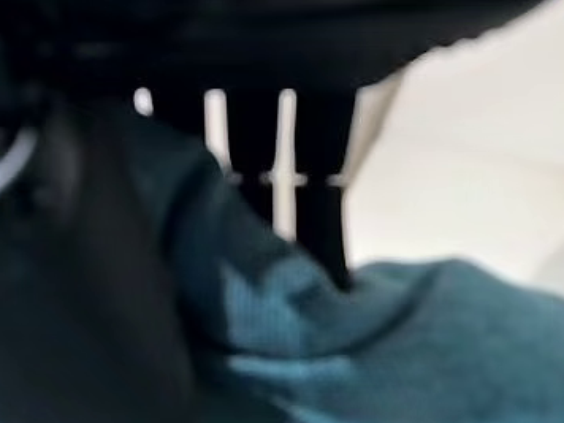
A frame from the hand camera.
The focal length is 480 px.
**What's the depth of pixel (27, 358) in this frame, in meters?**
0.072 m.

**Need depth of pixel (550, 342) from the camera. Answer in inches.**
4.3 in.

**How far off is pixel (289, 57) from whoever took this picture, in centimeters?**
6.6 cm.

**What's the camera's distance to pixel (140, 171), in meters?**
0.083 m.

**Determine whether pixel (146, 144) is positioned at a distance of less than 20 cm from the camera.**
Yes.

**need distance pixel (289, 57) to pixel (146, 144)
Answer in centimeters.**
3.4 cm.

